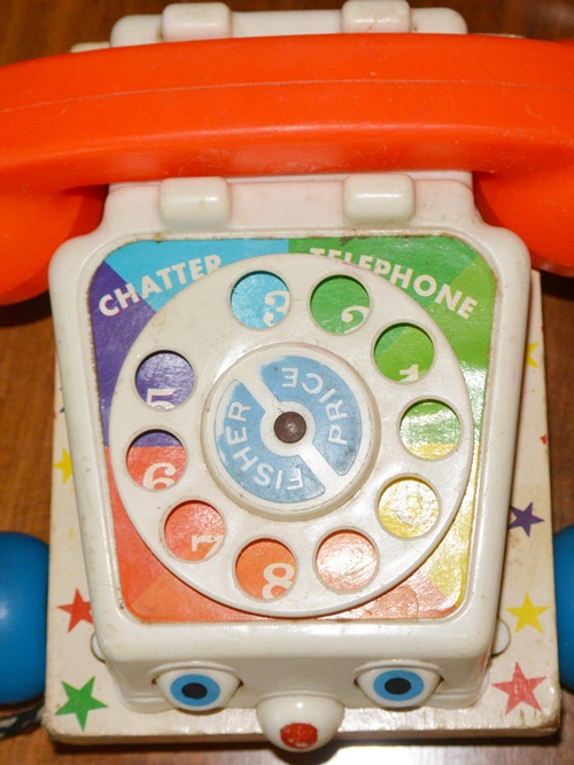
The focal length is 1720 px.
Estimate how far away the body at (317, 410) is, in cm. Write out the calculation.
Endpoints: (289, 175), (289, 695)
Actual span: about 10.9 cm
Span in the image = 695 - 175 = 520 px
Depth = focal length * actual span / span in the image = 1720 * 10.9 / 520 = 36.1 cm
